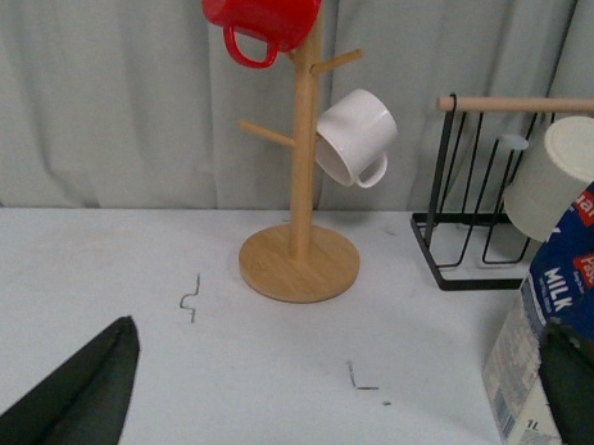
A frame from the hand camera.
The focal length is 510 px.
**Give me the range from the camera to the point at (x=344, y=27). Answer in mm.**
About 487 millimetres from the camera.

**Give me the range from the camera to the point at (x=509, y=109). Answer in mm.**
About 484 millimetres from the camera.

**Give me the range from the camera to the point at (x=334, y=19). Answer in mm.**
About 486 millimetres from the camera.

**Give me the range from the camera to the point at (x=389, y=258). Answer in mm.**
About 563 millimetres from the camera.

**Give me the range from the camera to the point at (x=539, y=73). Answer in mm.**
About 552 millimetres from the camera.

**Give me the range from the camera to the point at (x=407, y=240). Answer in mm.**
About 594 millimetres from the camera.

